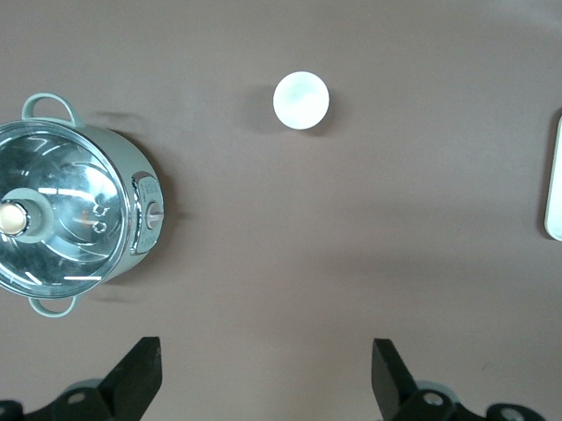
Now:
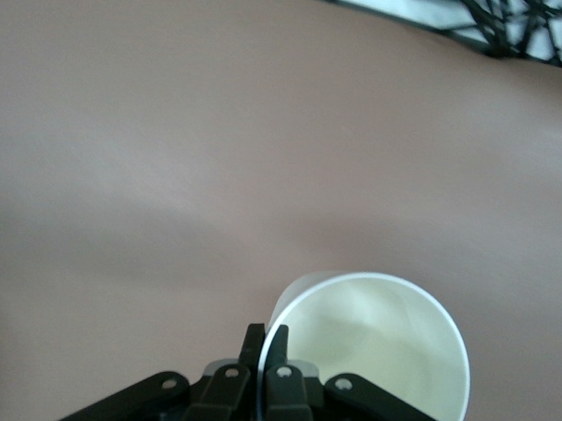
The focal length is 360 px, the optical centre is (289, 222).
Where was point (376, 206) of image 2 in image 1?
[393, 60]
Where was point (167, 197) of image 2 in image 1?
[266, 77]
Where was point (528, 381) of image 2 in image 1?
[505, 157]
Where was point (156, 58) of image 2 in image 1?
out of view
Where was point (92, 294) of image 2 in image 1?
[233, 143]
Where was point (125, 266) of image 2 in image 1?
[249, 122]
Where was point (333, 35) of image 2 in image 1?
out of view
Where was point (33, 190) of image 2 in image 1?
[190, 87]
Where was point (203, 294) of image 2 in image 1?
[297, 132]
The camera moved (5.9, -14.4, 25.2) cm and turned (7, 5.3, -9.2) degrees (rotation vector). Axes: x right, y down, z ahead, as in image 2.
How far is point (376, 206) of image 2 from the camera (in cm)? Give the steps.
In image 1: (393, 60)
Lens distortion: small
Without the rotation = (393, 60) rotated by (-7, -5.3, 9.2) degrees = (374, 128)
Parallax in y = 128 - 206 = -78 px
Pixels from centre = 128 - 222 = -94 px
Depth = (focal length * move down - pixels from centre * move ahead) / parallax = (360 * (-14.4) - (-94) * 25.2) / (-78) = (-5184 - (-2368.8)) / (-78) = -2815.2 / (-78) = 36.1 cm
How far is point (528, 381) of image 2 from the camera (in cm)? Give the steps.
In image 1: (505, 157)
Lens distortion: small
Without the rotation = (505, 157) rotated by (-7, -5.3, 9.2) degrees = (464, 234)
Parallax in y = 234 - 381 = -147 px
Pixels from centre = 234 - 222 = 12 px
Depth = (focal length * move down - pixels from centre * move ahead) / parallax = (360 * (-14.4) - 12 * 25.2) / (-147) = (-5184 - 302.4) / (-147) = -5486.4 / (-147) = 37.3 cm
